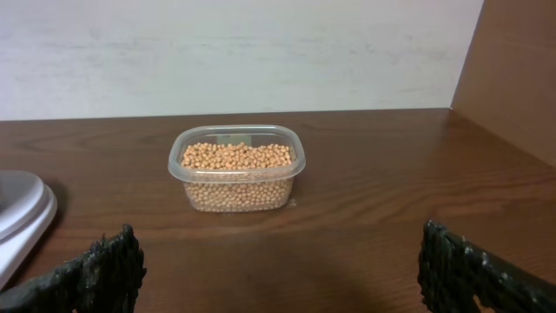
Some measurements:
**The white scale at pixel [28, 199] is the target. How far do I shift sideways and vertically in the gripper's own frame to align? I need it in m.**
Left by 0.273 m, down by 0.101 m.

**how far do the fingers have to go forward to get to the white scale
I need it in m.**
0.185 m.

